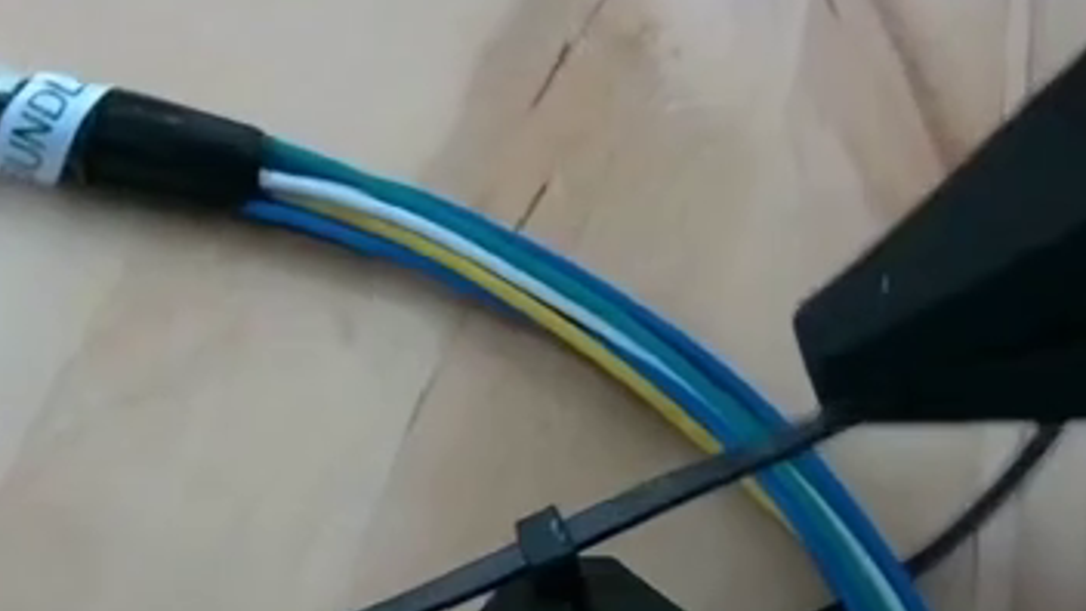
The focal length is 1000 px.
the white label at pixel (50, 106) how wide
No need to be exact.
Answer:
Roughly 11mm
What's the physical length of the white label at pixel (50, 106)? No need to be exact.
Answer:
Roughly 17mm
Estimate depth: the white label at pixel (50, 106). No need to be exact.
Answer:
Roughly 145mm
